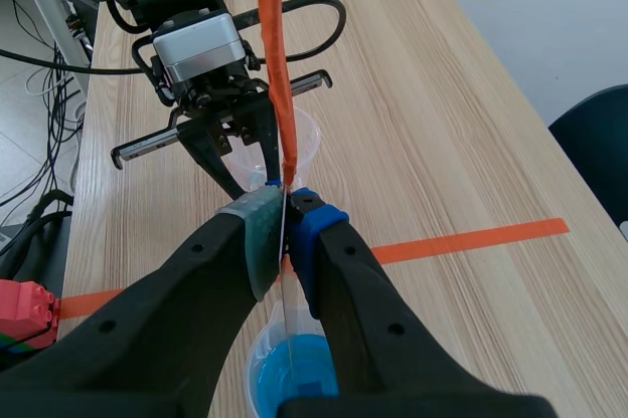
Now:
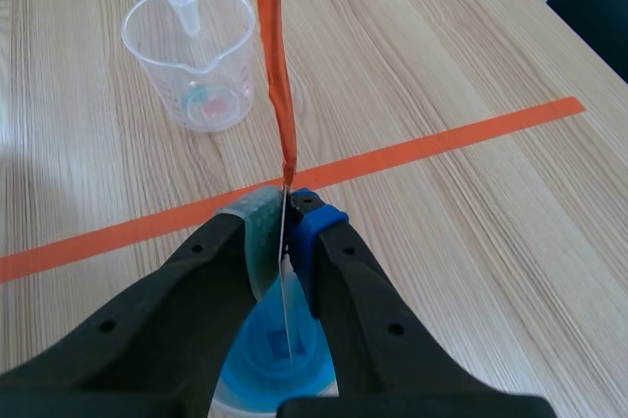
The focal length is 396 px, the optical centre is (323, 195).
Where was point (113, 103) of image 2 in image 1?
[192, 175]
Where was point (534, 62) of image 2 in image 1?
[533, 183]
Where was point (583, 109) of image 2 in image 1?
[567, 230]
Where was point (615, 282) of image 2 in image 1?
[573, 382]
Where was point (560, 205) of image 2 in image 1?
[537, 311]
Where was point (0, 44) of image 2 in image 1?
[108, 111]
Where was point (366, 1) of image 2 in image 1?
[402, 110]
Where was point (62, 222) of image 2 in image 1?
[147, 270]
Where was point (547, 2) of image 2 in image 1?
[549, 128]
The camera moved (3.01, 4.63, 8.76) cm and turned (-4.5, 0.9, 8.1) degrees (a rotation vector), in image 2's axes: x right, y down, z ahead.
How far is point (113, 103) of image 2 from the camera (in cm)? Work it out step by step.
Match in image 1: (192, 175)
Lens distortion: small
Corrected for the turn = (192, 175) rotated by (4.5, -0.9, -8.1) degrees = (181, 163)
Shift in x = 181 − 113 = 68 px
Pixels from centre = 181 − 323 = -142 px
Depth = (focal length × move right − pixels from centre × move ahead) ÷ shift = (396 × 3.01 − (-142) × 8.76) ÷ 68 = (1191.96 − (-1243.92)) ÷ 68 = 2435.88 ÷ 68 = 35.8 cm
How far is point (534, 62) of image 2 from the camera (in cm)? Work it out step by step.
Match in image 1: (533, 183)
Lens distortion: small
Corrected for the turn = (533, 183) rotated by (4.5, -0.9, -8.1) degrees = (521, 123)
Shift in y = 123 − 62 = 61 px
Pixels from centre = 123 − 195 = -72 px
Depth = (focal length × move down − pixels from centre × move ahead) ÷ shift = (396 × 4.63 − (-72) × 8.76) ÷ 61 = (1833.48 − (-630.72)) ÷ 61 = 2464.2 ÷ 61 = 40.4 cm
